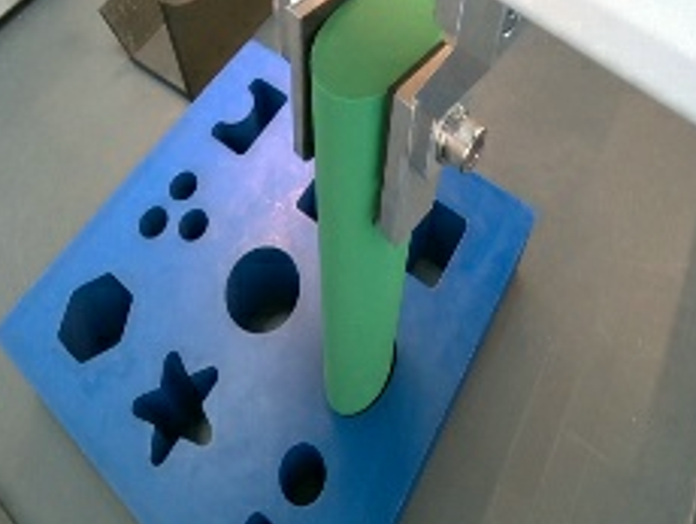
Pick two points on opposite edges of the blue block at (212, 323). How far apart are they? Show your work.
Real span ≈ 23.0 cm
Edges: (75, 242), (429, 452)
Span in the image = √((429 − 75)² + (452 − 242)²) = 412 px
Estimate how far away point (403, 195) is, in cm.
12.9
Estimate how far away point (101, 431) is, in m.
0.24
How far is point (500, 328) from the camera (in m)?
0.30
